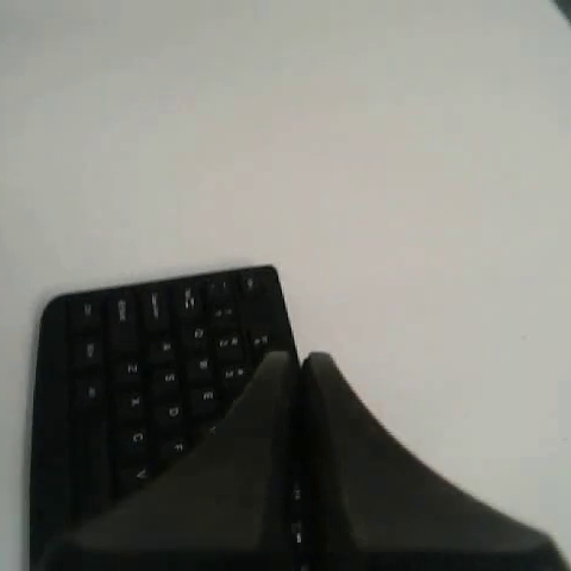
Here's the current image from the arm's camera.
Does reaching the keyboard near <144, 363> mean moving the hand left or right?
Left.
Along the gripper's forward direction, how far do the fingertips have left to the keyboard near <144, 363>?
182mm.
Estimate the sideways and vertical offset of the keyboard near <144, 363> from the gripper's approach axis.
Left: 80mm, down: 91mm.
